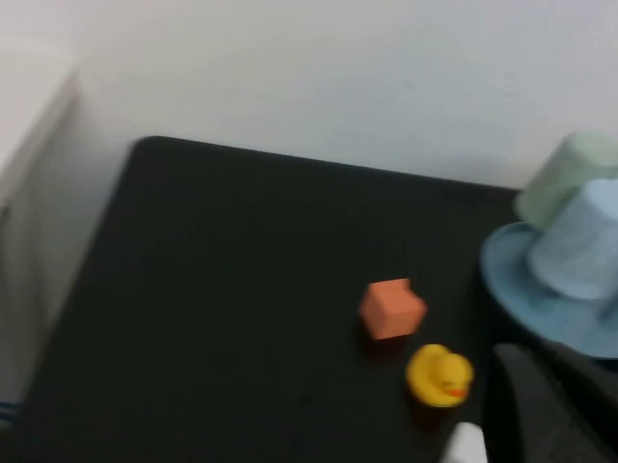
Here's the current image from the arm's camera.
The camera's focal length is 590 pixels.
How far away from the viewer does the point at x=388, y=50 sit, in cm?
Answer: 64.9 cm or so.
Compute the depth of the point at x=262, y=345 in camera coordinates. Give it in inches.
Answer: Roughly 20.3 in.
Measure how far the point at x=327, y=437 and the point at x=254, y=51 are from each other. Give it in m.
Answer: 0.415 m or so.
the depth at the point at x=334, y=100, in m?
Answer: Estimated at 0.689 m.
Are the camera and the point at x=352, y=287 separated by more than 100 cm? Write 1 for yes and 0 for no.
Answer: 0
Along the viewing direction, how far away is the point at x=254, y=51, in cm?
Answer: Roughly 65.0 cm from the viewpoint.
